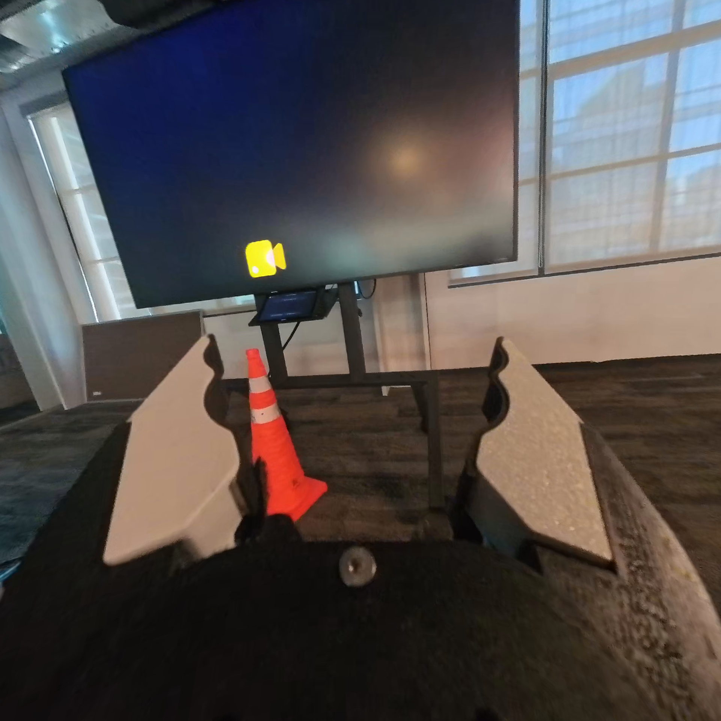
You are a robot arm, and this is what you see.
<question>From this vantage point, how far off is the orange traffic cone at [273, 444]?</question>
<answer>Approximately 120.7 centimeters.</answer>
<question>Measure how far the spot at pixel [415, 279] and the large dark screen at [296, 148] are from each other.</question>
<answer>Approximately 140.6 centimeters.</answer>
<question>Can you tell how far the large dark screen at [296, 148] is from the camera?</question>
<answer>Approximately 109.0 centimeters.</answer>
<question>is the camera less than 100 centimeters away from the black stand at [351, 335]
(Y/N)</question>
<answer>N.</answer>
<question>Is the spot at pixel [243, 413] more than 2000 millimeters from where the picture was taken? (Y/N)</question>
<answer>Y.</answer>
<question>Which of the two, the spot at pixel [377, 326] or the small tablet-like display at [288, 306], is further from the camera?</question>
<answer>The spot at pixel [377, 326].</answer>
